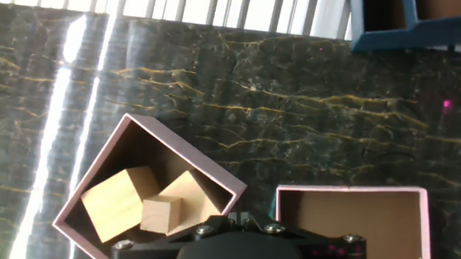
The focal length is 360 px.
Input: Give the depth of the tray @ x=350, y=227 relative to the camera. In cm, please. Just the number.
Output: 41
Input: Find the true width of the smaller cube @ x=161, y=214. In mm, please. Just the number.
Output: 38
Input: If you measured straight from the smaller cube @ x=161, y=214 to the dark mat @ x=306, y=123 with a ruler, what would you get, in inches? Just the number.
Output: 8
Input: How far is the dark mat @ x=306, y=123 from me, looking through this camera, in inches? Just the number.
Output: 17
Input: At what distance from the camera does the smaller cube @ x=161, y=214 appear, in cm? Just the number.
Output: 35
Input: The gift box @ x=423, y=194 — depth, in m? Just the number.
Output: 0.38
